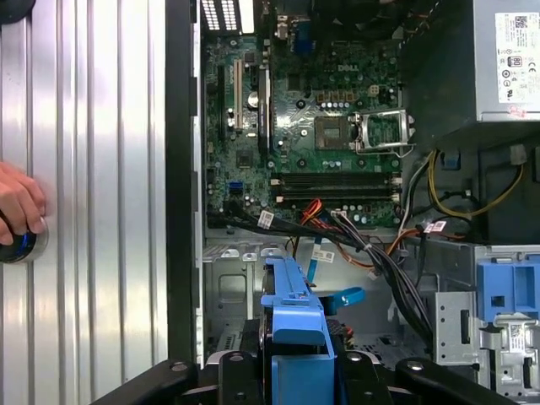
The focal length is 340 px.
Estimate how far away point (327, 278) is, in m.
0.43
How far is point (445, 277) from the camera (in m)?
0.32
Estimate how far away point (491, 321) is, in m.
0.28
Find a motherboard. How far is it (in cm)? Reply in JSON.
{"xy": [306, 118], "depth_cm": 42.0}
